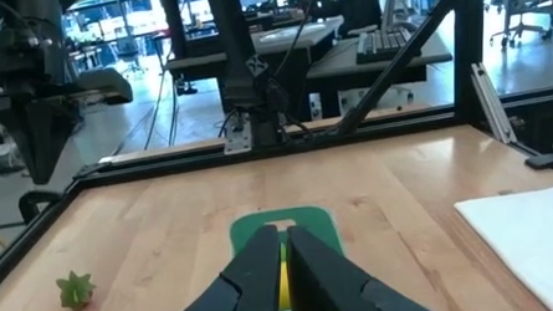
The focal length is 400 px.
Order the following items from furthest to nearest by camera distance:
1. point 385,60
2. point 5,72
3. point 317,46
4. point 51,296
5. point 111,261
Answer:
point 317,46, point 385,60, point 111,261, point 51,296, point 5,72

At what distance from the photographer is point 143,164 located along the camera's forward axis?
2.557 feet

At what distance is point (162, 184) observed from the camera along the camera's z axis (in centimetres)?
69.5

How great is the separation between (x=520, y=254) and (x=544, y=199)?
117 millimetres

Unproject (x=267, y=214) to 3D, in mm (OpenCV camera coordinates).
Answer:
(-10, 63, 424)

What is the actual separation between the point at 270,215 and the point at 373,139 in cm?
37.9

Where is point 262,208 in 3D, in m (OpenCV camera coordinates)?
(-0.020, 0.074, 0.562)

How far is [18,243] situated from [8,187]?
11.773 ft

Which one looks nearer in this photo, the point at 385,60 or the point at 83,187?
the point at 83,187

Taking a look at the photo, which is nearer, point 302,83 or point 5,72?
point 5,72

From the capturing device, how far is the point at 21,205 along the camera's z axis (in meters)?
0.651

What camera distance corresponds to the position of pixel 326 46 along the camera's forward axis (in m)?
1.359

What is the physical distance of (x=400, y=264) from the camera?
1.328 ft

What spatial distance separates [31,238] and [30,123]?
28.3 centimetres

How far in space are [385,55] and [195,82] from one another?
59.3 cm

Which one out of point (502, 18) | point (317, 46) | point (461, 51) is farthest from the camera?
point (502, 18)

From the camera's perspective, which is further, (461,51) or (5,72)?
(461,51)

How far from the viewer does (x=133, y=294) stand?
41.6 centimetres

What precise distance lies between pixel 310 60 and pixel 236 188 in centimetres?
60.9

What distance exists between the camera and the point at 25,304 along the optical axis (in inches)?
16.67

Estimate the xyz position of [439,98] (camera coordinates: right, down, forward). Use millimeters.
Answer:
(359, -124, 926)

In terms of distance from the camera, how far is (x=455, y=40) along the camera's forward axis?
2.360ft

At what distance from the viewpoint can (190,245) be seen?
0.494 metres
